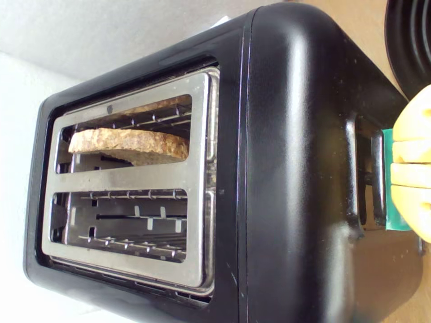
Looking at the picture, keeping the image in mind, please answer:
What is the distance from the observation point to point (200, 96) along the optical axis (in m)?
0.27

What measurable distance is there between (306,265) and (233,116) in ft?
0.37

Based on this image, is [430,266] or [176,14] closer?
[430,266]

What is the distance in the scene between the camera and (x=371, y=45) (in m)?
0.48

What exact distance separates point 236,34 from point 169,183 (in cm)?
13.0

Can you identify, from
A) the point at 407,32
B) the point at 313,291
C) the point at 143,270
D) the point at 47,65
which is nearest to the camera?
the point at 313,291

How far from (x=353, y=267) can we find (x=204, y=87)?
0.17m

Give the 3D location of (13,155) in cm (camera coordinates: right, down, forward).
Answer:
(-33.7, -0.9, 55.3)

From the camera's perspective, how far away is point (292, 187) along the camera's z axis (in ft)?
0.69

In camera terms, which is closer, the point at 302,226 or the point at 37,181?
the point at 302,226

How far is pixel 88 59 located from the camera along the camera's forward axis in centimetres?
62.8

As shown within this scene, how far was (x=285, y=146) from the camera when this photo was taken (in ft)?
0.71

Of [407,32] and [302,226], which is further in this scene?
[407,32]

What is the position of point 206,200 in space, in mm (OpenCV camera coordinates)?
(-7, 31, 260)

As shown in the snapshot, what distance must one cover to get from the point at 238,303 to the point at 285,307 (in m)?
0.03

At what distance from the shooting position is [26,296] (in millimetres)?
525

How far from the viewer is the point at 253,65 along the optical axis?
0.24 meters

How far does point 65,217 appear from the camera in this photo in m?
0.44

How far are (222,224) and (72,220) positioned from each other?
282 mm

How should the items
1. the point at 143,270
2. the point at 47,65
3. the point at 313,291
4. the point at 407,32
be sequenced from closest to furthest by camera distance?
the point at 313,291, the point at 143,270, the point at 407,32, the point at 47,65

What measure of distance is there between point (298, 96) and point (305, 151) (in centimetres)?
3.6

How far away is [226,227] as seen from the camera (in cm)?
23.6

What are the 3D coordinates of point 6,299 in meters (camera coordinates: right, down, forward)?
(-0.322, 0.213, 0.504)
